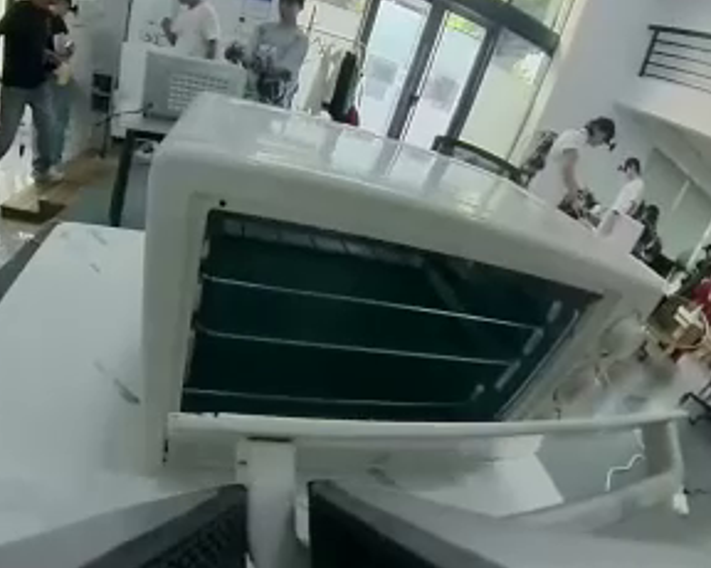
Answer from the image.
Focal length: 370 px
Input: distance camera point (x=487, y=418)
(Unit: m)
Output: 0.395
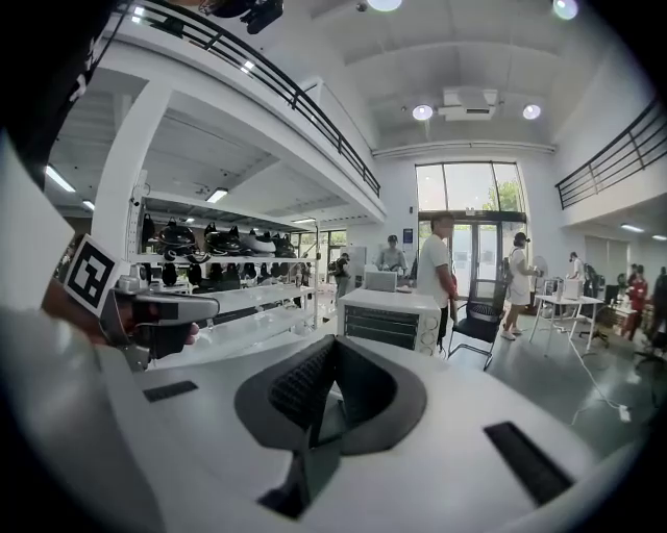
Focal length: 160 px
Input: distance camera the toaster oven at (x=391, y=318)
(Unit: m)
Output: 0.623
